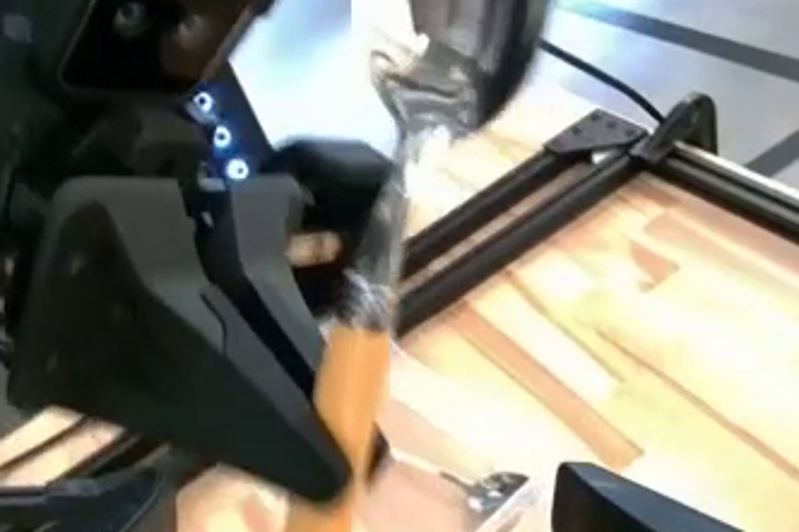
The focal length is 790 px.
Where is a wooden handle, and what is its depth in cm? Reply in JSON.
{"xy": [352, 371], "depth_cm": 15.4}
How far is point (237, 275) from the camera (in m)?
0.186
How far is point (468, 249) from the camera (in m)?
0.644
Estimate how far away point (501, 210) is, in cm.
65.6
